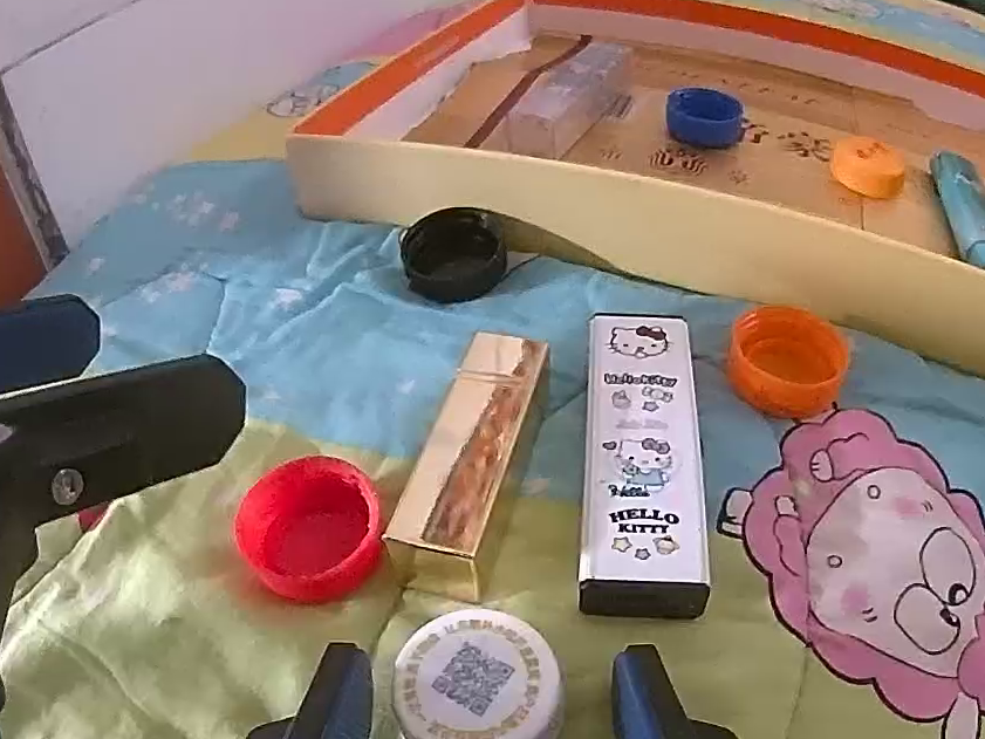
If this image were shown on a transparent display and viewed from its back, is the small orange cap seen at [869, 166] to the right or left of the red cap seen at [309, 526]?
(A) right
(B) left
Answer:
B
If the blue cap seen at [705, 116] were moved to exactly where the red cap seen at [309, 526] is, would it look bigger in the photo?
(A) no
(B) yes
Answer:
B
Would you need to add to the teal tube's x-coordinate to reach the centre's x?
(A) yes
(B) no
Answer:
B
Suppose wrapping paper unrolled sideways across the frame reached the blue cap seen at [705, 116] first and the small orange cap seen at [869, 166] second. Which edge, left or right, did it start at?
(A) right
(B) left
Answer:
B
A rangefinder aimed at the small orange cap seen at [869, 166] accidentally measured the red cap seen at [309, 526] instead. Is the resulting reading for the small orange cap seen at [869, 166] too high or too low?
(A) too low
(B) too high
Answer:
A
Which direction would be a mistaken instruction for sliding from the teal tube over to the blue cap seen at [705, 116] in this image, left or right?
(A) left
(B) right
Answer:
B
